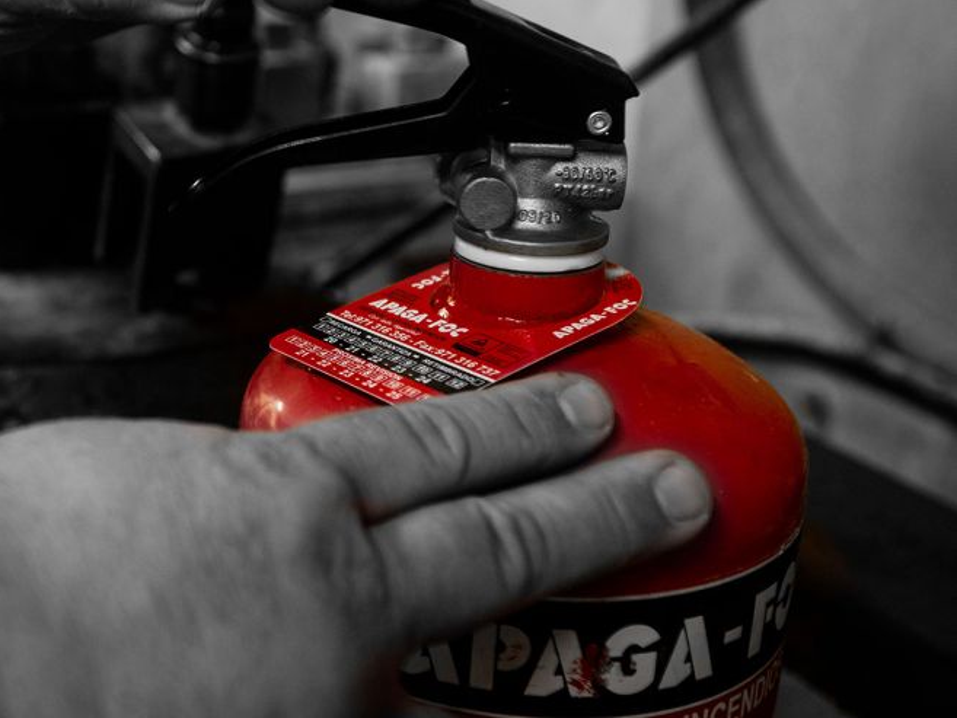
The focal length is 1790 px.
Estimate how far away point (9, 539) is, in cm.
35.2
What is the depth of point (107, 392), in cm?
63.9
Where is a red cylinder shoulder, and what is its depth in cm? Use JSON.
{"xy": [648, 414], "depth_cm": 42.9}
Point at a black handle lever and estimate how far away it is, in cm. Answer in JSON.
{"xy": [474, 105], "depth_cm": 44.9}
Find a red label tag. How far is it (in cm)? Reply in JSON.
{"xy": [436, 342], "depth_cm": 45.2}
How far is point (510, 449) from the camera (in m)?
0.402
